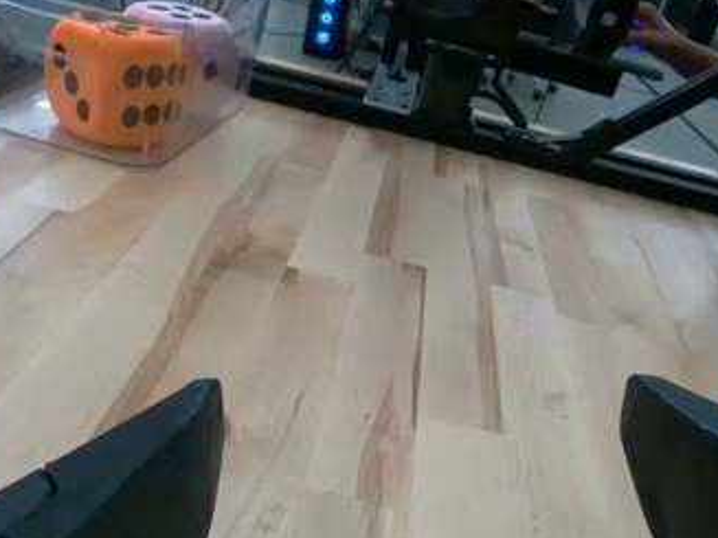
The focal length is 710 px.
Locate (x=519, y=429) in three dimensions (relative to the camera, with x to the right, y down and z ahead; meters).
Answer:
(0.079, 0.079, 0.348)

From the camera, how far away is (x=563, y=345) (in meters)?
0.43

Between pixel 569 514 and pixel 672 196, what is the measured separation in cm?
51.1

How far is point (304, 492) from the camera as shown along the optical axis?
282mm

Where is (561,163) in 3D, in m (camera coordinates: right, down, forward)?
(0.205, -0.107, 0.721)

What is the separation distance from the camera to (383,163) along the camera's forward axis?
634mm

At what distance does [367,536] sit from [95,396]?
13.0 cm

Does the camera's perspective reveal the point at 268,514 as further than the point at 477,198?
No

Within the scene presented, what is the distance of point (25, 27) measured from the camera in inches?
18.91

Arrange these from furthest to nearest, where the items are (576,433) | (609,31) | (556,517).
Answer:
(609,31), (576,433), (556,517)

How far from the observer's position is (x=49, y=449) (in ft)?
0.90

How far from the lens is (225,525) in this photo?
0.26 meters

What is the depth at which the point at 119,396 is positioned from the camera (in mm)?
307

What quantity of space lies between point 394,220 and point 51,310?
0.857 feet

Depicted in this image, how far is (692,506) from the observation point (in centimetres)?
8.7

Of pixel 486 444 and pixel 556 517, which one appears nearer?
pixel 556 517

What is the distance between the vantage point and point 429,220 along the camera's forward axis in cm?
54.8

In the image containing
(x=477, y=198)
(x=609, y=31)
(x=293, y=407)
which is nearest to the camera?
(x=293, y=407)

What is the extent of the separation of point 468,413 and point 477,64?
1.454 ft

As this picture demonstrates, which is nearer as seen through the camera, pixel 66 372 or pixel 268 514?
pixel 268 514

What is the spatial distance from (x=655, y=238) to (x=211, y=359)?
43.8cm

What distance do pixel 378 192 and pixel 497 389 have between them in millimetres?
244

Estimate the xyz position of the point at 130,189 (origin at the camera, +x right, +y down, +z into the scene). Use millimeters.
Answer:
(-154, -53, 481)
